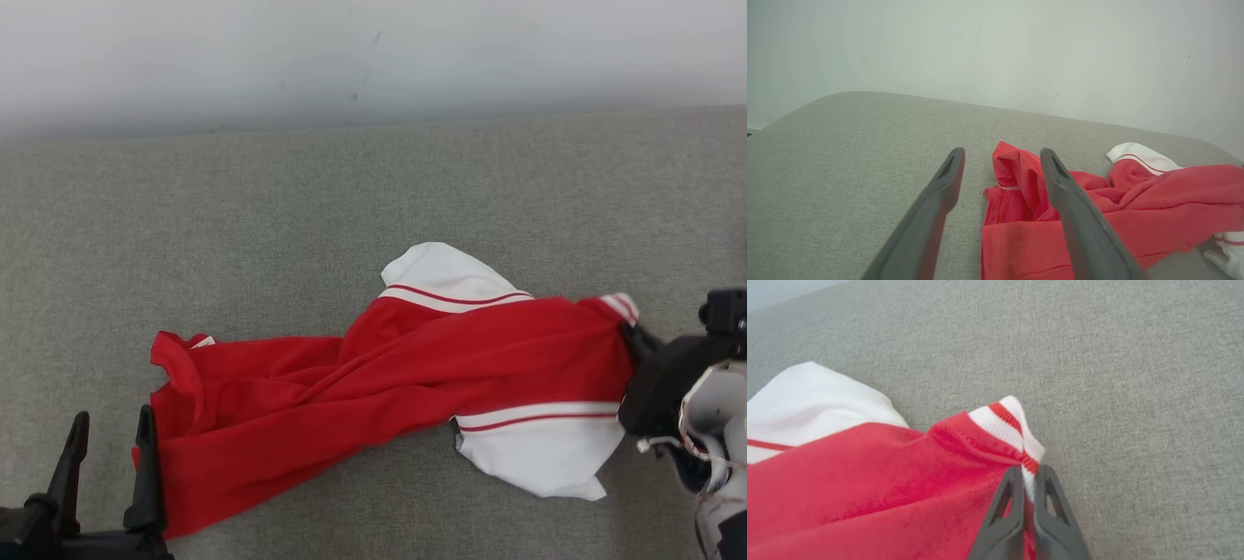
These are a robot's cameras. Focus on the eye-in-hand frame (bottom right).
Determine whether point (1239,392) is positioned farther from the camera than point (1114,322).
no
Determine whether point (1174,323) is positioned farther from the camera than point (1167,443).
yes
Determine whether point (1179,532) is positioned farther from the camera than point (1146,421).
no
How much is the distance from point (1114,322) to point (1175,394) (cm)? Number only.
6.3
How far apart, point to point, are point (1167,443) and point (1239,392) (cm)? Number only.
4.6
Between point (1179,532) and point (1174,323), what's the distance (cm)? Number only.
12.2
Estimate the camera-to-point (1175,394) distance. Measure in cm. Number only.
15.6
